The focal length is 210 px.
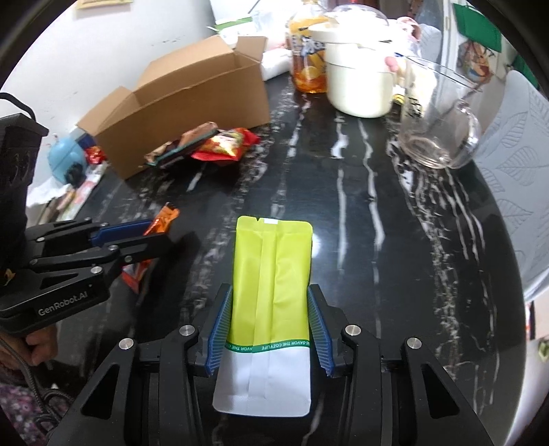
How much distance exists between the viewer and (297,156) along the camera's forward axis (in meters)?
0.21

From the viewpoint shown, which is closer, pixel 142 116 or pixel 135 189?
pixel 142 116

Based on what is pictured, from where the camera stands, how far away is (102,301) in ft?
0.28

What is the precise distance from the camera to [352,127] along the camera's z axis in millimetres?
230

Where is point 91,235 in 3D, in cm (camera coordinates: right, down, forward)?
(-14.2, 0.1, 12.4)

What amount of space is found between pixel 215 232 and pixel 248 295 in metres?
0.07

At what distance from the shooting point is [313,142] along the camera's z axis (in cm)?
22.0

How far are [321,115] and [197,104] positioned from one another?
0.17 metres

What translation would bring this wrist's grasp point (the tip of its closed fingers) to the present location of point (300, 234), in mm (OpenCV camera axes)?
(19, -36, 12)

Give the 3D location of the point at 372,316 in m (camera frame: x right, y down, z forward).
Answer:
(0.065, 0.053, 0.117)

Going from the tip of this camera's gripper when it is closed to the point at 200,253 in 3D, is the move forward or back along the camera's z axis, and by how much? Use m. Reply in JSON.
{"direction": "forward", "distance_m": 0.034}

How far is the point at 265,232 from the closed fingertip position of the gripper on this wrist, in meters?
0.04

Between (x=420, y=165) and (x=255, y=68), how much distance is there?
0.711 ft

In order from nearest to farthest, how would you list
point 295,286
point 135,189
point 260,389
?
point 260,389 → point 295,286 → point 135,189

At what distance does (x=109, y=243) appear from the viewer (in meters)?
0.11

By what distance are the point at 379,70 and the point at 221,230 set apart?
0.826ft

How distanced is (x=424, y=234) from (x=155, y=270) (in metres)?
0.23

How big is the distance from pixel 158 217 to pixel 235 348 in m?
0.12

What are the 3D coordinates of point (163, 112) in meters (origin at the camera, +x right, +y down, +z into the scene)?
(-0.124, -0.142, 0.195)

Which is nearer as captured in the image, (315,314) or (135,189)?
(315,314)

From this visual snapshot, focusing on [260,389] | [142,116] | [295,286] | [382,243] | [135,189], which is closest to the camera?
[260,389]

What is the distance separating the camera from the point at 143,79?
326 mm

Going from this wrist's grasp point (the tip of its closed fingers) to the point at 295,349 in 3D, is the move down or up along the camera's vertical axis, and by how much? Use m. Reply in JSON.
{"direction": "down", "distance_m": 0.024}

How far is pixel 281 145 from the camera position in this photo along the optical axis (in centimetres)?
22.4

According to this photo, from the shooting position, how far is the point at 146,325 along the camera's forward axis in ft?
0.44

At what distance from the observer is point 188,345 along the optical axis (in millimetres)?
69

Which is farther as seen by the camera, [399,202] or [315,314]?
[399,202]
